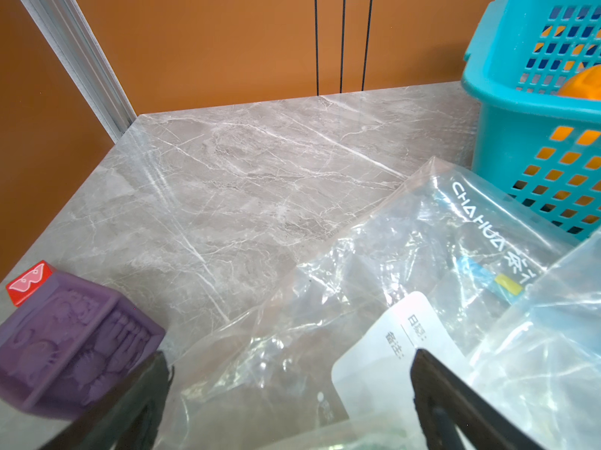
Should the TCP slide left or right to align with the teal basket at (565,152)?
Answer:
That's right.
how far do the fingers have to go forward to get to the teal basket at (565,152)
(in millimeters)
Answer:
Roughly 78 mm ahead of the tips.
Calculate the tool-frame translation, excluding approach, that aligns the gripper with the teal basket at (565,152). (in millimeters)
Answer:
You'd move 152 mm right and 57 mm up.
